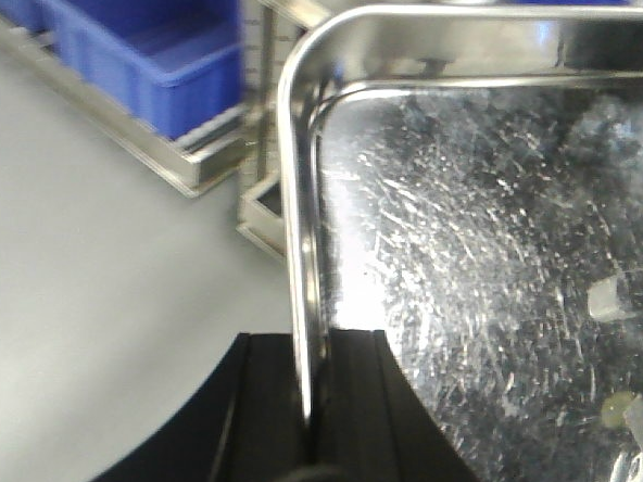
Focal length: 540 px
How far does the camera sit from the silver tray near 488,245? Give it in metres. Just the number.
0.159

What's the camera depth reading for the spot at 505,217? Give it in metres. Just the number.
0.162

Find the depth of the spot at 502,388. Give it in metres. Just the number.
0.151

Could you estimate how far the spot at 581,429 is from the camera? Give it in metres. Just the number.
0.160

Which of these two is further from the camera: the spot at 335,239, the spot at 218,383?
spot at 335,239

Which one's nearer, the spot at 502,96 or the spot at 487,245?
spot at 487,245

